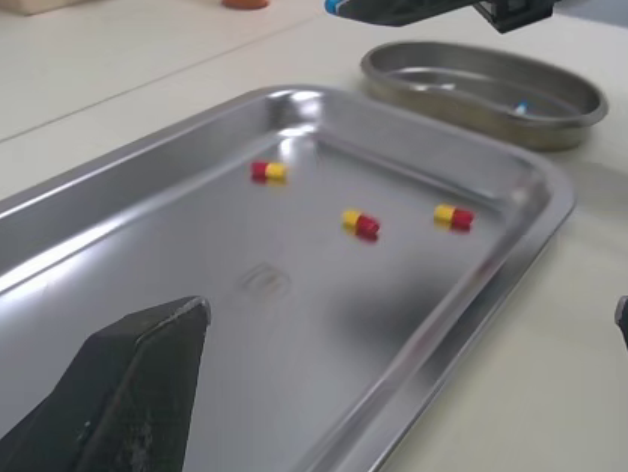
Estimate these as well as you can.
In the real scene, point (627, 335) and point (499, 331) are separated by 15.2 centimetres, point to point.
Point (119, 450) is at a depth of 6.7 centimetres.
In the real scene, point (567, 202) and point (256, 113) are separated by 19.1 centimetres, point to point.
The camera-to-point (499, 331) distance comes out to 24.3 centimetres.
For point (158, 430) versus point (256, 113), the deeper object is point (256, 113).
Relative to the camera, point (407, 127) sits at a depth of 35.1 centimetres.
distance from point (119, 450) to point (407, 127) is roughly 30.8 centimetres
